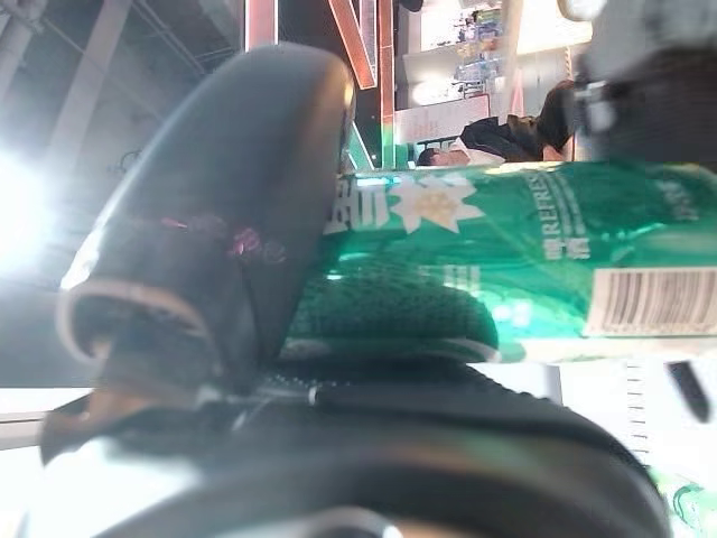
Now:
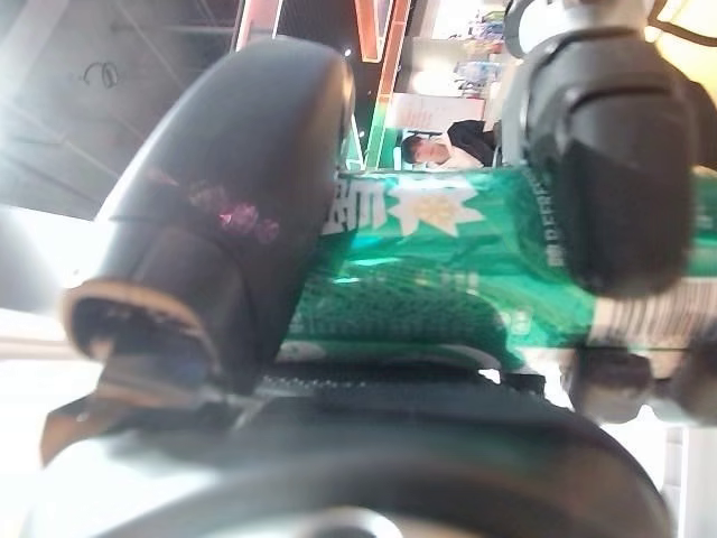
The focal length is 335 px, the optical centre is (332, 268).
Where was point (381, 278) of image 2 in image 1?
moved
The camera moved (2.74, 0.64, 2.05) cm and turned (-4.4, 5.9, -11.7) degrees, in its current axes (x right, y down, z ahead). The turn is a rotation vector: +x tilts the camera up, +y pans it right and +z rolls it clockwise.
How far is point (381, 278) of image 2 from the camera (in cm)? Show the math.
Match in image 1: it moved, so can't triangulate
Estimated depth ≈ 7.3 cm
